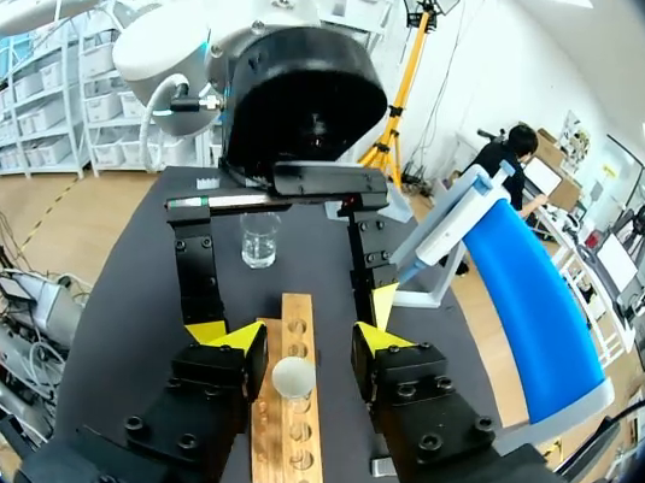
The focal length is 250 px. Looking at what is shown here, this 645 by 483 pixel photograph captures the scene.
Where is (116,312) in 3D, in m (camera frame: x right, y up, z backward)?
(-0.321, -0.116, -0.291)

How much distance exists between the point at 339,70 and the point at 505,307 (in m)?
0.224

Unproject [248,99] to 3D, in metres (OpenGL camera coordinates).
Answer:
(-0.026, 0.050, -0.077)

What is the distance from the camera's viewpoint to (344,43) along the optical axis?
76mm

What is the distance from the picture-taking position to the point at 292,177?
13.2 centimetres

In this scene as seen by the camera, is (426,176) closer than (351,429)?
No

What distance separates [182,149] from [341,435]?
6.821 ft

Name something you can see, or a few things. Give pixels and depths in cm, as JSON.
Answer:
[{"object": "round black housing", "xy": [304, 99], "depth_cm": 8.3}]

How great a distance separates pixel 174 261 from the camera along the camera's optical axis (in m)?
0.395

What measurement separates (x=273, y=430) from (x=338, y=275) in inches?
11.34

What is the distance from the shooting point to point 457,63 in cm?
176.4

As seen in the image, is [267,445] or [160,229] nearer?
[267,445]

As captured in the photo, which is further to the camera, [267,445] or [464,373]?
[464,373]

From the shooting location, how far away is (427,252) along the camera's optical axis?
0.270 meters

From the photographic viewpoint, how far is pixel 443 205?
294mm

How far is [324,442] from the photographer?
0.804ft

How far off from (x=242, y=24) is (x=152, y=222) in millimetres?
462

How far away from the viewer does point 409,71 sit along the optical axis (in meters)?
1.376
